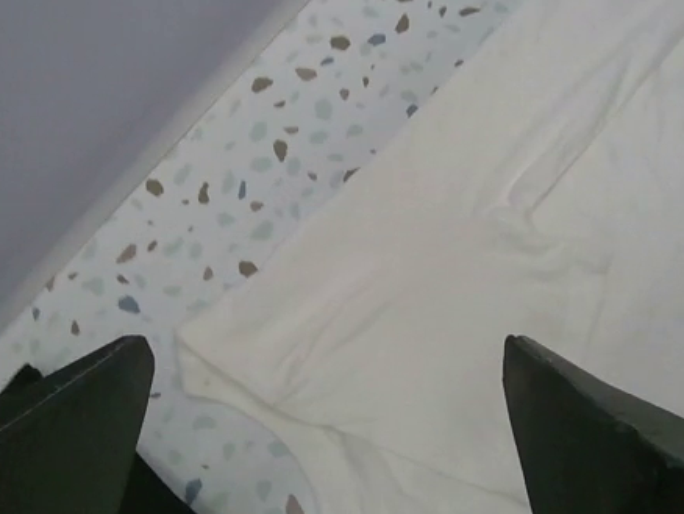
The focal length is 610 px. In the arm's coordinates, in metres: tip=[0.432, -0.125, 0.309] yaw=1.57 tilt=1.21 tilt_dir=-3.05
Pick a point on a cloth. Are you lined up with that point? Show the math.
Cloth: at (614, 192)
Where the gripper would land if lowered straight down: (444, 428)
Gap right in the picture ≈ 0.133 m
Gap up in the picture ≈ 0.162 m
Picture right, in the arm's axes = (cos(yaw), sin(yaw)) = (cos(1.57), sin(1.57)) = (0.001, 1.000)
Picture up, in the arm's axes = (-sin(yaw), cos(yaw)) = (-1.000, 0.001)
Move = gap right × picture right + gap up × picture up = 0.133 × (0.001, 1.000) + 0.162 × (-1.000, 0.001) = (-0.162, 0.133) m
Goal = tip + move = (0.432, -0.125) + (-0.162, 0.133) = (0.270, 0.008) m
Length of the move = √((-0.162)² + 0.133²) = 0.210 m
Lined up (within 0.02 m)? 0.210 ≥ 0.02, so no
